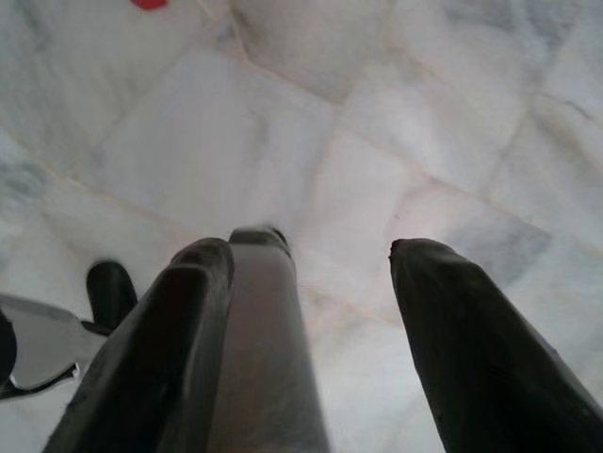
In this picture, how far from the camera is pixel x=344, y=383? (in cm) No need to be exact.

65 centimetres.

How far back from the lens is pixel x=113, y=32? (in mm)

Roughly 601 millimetres.

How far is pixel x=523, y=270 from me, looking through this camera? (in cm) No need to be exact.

I'd say 65 centimetres.

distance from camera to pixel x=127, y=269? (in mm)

I'd say 622 millimetres.

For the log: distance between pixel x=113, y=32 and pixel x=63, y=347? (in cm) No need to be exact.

Roughly 49 centimetres in a straight line.

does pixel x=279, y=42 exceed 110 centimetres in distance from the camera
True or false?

false

